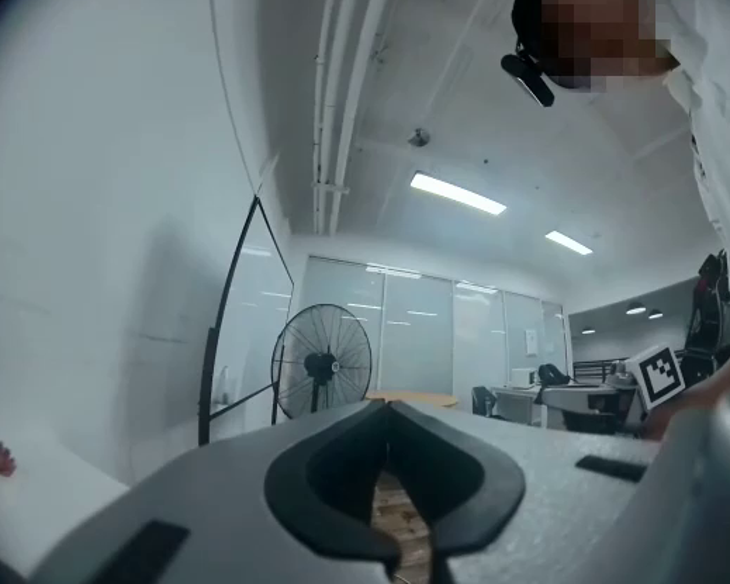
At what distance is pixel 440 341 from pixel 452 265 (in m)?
1.280

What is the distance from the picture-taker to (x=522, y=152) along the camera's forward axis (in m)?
2.191

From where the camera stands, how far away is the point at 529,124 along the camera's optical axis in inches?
70.54

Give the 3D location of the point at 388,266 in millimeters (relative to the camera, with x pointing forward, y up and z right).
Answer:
(3012, 368, 341)

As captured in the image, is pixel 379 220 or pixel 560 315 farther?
pixel 560 315

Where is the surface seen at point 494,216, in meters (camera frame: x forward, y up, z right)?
(3.404, 1.453, 2.388)

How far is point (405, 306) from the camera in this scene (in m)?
2.892

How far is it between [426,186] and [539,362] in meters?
3.733

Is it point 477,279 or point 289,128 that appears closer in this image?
point 289,128

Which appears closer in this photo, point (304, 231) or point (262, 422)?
point (262, 422)

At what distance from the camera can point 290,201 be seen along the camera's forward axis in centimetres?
244.0

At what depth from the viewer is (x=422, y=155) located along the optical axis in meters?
2.571

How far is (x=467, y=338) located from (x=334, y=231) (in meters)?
2.507

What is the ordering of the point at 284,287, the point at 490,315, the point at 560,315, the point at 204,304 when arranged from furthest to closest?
the point at 560,315, the point at 490,315, the point at 284,287, the point at 204,304

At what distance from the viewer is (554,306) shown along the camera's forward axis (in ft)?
11.930

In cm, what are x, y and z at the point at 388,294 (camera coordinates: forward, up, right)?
(289.5, -3.8, 32.8)

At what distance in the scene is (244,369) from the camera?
956mm

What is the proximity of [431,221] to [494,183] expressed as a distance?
1.215m

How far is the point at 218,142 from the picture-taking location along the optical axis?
2.725 ft

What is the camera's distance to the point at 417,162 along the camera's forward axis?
269.1cm

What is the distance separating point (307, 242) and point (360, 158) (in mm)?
1391

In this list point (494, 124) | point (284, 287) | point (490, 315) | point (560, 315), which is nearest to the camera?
point (284, 287)

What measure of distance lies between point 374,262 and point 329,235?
75.0 cm
